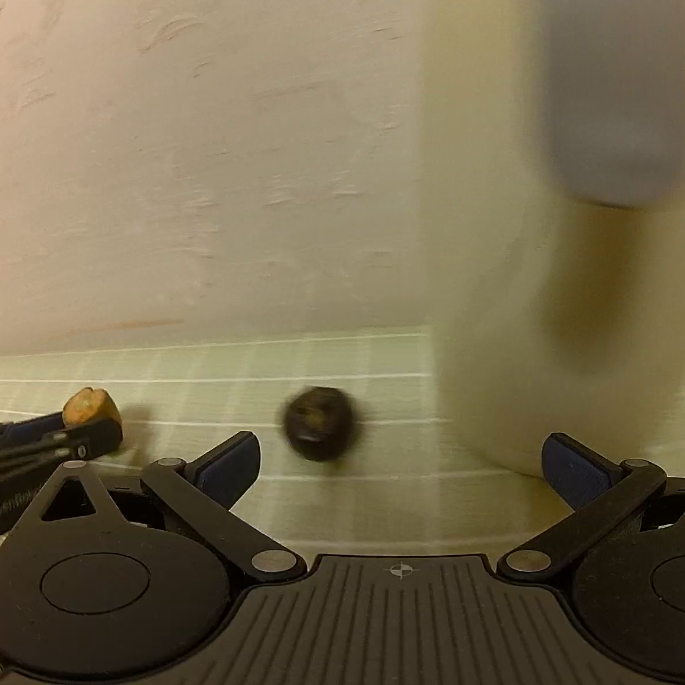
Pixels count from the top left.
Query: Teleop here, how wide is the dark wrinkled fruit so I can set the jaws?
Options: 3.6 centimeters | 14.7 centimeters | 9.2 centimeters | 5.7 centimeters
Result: 3.6 centimeters
